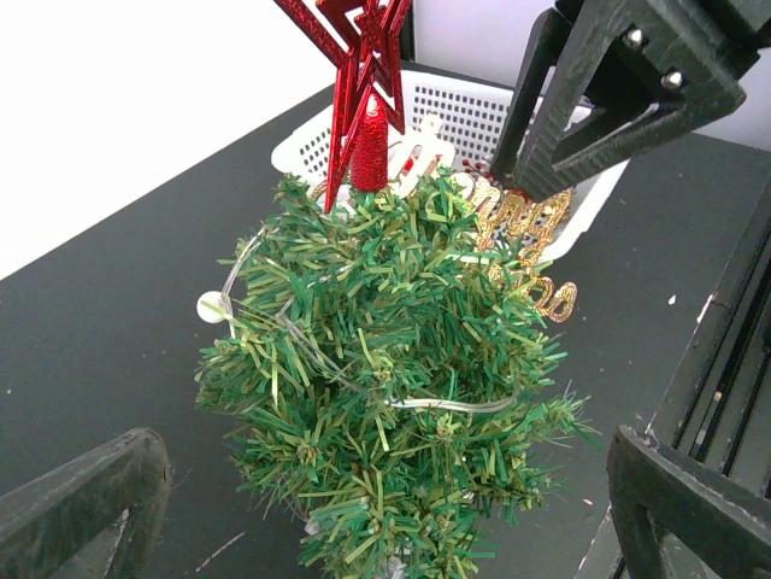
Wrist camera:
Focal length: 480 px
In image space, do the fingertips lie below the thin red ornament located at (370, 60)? yes
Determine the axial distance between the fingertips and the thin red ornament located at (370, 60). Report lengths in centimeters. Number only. 6.7
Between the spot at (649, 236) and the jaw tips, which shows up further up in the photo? the spot at (649, 236)
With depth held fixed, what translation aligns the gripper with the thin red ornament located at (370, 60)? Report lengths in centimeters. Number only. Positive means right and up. -0.6, 7.3
